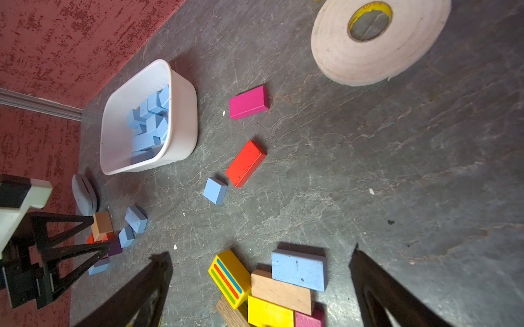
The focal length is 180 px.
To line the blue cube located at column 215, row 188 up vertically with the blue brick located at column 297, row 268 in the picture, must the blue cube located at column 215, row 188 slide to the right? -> yes
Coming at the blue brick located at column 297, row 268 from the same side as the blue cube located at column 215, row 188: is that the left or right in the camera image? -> left
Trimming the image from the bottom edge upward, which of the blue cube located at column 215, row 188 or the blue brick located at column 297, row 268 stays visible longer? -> the blue cube
